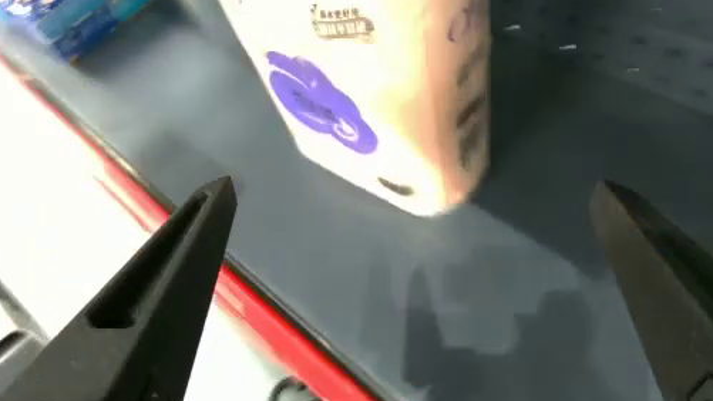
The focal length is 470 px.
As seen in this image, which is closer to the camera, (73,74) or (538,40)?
(538,40)

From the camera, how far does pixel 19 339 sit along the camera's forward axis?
0.43 m

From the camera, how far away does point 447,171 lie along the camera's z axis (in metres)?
0.28

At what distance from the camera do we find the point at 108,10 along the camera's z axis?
51.0cm

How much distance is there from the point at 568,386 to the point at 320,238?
0.18m

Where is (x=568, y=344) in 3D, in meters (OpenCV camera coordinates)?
(0.122, 0.084, 0.264)

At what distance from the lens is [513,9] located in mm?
377

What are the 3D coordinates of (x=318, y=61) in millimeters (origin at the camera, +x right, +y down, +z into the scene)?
(-20, -71, 241)

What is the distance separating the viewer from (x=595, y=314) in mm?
269

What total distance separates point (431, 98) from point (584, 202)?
14.7 cm

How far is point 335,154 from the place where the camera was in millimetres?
327

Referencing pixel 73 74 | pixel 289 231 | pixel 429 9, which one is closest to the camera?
pixel 429 9

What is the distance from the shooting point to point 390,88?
226mm

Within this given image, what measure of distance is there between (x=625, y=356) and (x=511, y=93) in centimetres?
20.6

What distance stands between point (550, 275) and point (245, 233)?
0.21 meters

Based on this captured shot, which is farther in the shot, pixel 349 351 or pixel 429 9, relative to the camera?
pixel 349 351

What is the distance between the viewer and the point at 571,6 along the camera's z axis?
1.113ft

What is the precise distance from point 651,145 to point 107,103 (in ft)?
1.53

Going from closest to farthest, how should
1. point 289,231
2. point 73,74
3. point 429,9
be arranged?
point 429,9 → point 289,231 → point 73,74

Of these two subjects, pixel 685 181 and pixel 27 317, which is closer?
pixel 685 181

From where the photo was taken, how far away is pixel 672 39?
30.4 centimetres

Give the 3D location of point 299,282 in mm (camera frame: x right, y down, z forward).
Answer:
(-39, 56, 318)

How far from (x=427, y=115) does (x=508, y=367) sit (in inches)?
5.94
